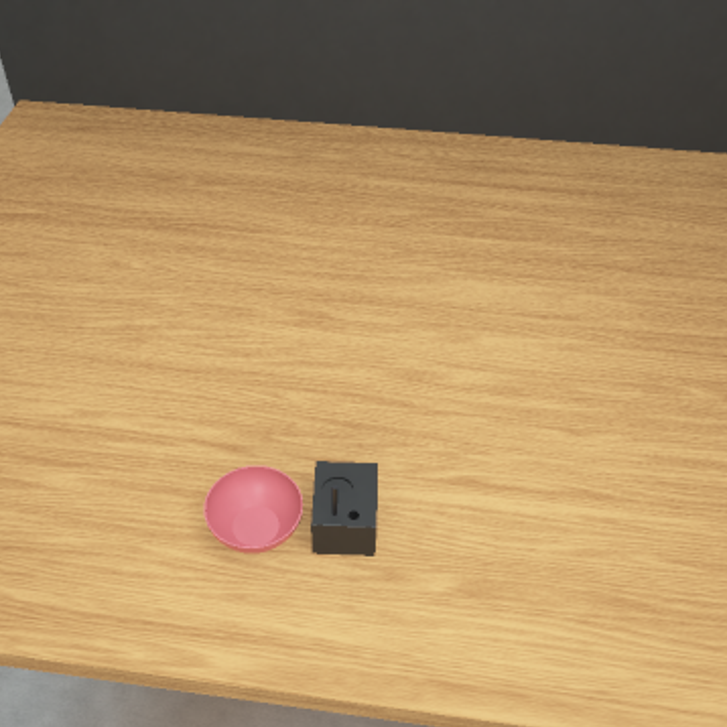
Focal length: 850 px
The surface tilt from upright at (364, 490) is 89 deg.
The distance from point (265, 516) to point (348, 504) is 4 in.
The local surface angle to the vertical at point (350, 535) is 2 deg.
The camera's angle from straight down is 44 deg.
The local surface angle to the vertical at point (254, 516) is 88 deg.
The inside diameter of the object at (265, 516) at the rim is 4 in.
